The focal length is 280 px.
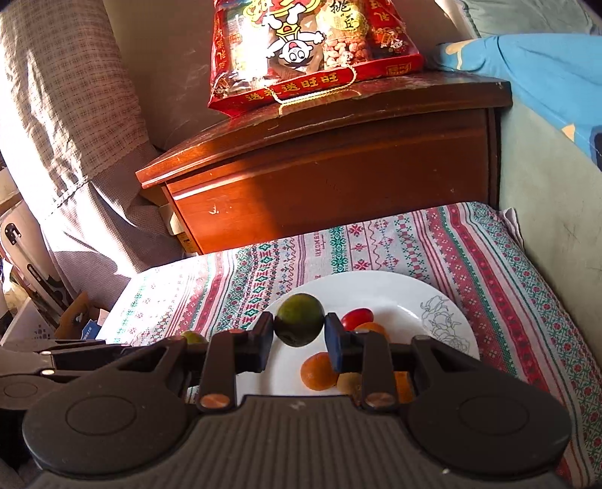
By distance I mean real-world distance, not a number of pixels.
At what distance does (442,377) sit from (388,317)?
179 mm

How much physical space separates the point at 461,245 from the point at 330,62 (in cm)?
35.4

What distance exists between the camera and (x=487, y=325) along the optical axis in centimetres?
19.0

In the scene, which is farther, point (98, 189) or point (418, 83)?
point (98, 189)

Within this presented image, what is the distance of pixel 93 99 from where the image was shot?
0.417m

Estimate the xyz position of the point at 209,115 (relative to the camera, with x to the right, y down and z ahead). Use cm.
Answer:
(-24.6, -38.9, 69.6)

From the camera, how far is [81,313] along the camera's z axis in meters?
0.522

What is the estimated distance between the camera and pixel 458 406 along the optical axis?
49 mm

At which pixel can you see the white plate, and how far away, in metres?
[441,299], 0.216 metres

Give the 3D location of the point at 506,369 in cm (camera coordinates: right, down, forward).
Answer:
(15.7, 8.7, 15.2)

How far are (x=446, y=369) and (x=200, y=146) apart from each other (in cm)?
32.6

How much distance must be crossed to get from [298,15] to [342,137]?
274 mm

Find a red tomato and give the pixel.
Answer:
[356,318]

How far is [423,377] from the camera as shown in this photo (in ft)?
0.222

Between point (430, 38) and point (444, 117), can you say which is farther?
point (430, 38)

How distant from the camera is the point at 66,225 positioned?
0.469 m

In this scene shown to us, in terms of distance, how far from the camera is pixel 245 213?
0.373 meters

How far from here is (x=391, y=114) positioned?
0.252m

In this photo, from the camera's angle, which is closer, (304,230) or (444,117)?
(444,117)
